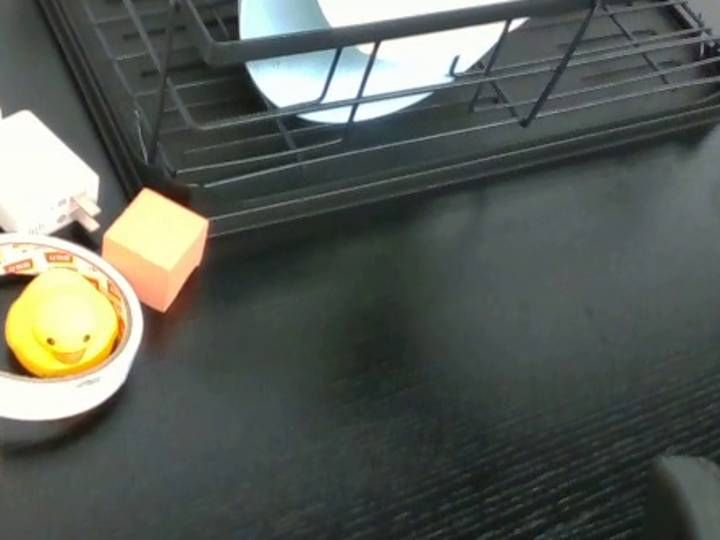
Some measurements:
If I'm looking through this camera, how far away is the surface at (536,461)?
48 centimeters.
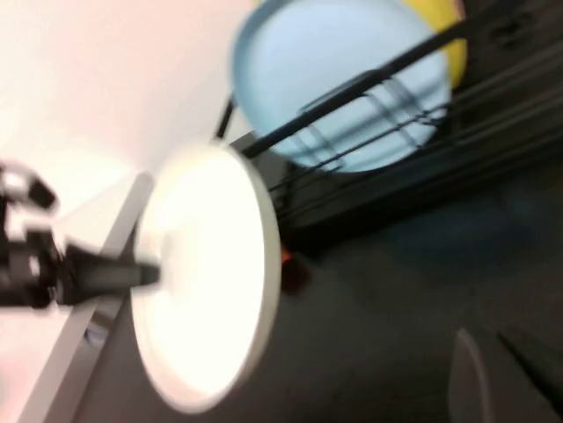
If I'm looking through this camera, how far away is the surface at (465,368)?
11 centimeters.
